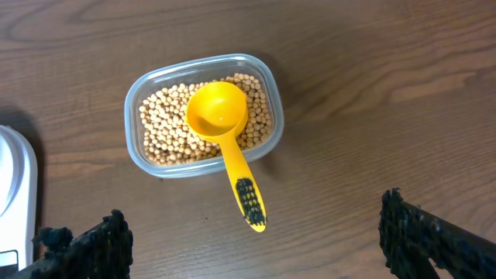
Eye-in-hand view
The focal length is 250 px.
- Ignoring left-right and up-down, how far ahead of the fingers along the tool axis is the yellow scoop? Give it in centimeters. Answer in JSON.
- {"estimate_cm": 19.8}
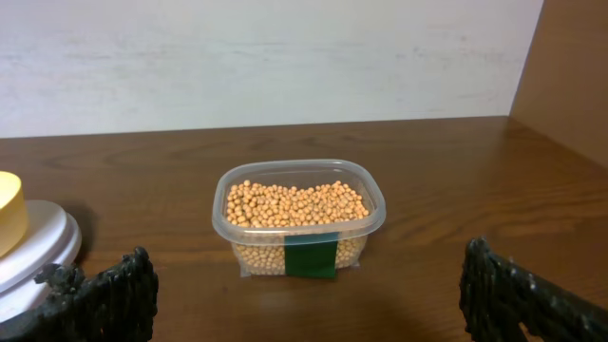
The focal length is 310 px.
- Ignoring left-right and up-down, how far ahead of the fingers along the tool axis is the small pale yellow-green round bowl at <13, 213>? Give it in centimeters. Answer in JSON.
- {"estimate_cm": 15.6}
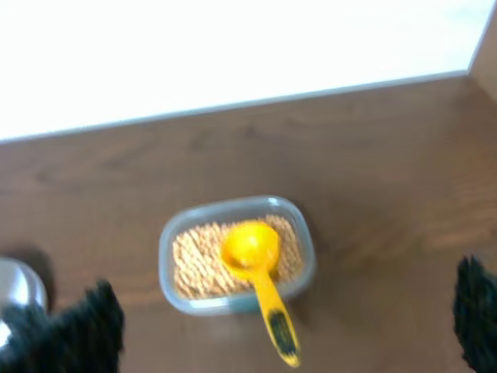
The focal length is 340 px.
- Ignoring left-right and up-down, how far ahead of the fingers along the tool axis is the yellow scoop at <252, 248>? Give it in centimeters. Answer in JSON.
- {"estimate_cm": 24.5}
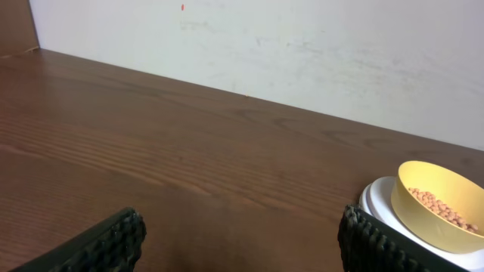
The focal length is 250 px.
- Ignoring left-right and up-down, how far ahead of the fingers along the tool axis is the white scale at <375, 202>? Give it in centimeters. Answer in JSON.
- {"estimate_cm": 17.8}
